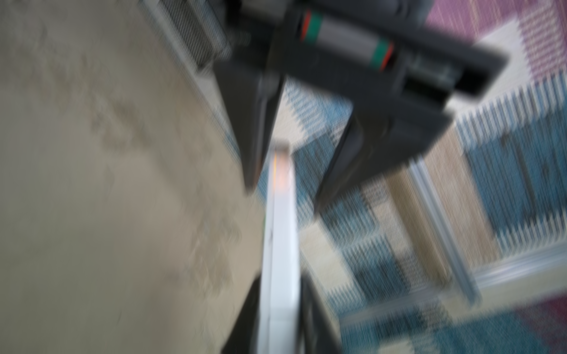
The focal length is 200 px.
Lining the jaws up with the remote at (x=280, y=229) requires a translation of 0.001 meters to the right and 0.025 meters up.
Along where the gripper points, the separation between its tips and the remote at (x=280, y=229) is 0.010 meters.
